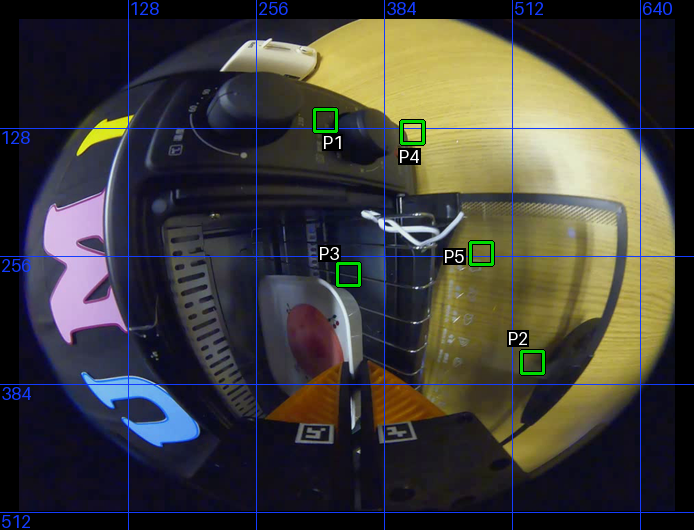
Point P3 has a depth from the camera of 21.5 cm.
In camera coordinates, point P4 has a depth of 15.9 cm.
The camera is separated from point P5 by 14.6 cm.
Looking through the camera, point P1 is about 8.8 cm away.
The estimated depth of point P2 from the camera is 12.2 cm.
